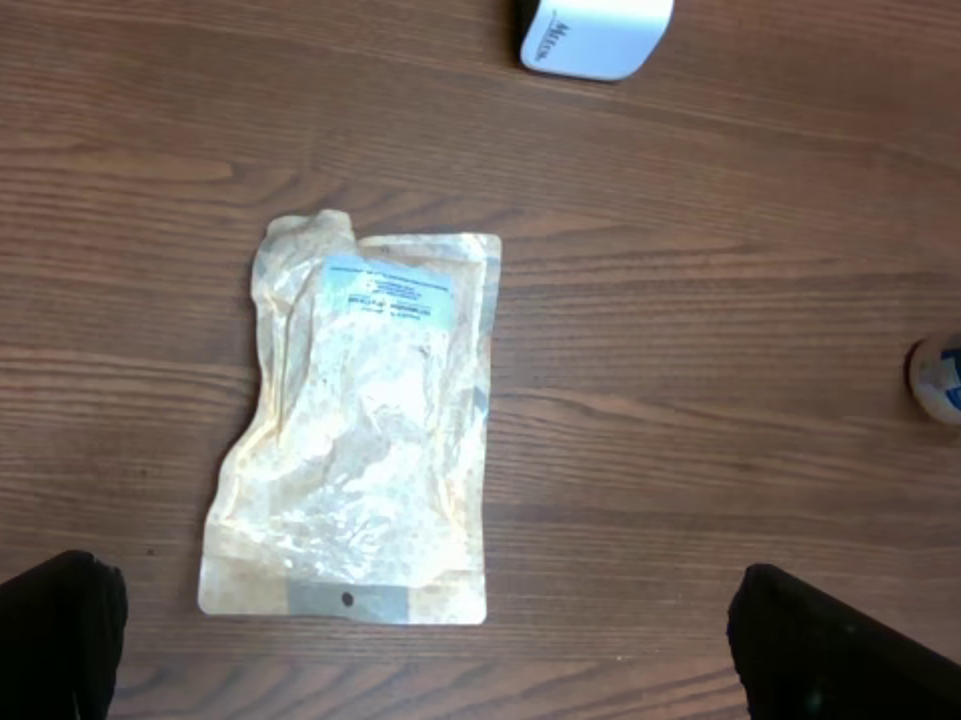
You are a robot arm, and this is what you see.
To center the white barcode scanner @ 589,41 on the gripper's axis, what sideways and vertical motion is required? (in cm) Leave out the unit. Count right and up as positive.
[+10.8, +7.5]
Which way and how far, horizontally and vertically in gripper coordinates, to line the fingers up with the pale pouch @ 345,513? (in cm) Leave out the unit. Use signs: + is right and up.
[-4.0, -15.2]
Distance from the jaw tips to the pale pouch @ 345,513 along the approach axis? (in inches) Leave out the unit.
8.0
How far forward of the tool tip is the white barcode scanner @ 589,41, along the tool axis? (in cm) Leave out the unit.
39.6
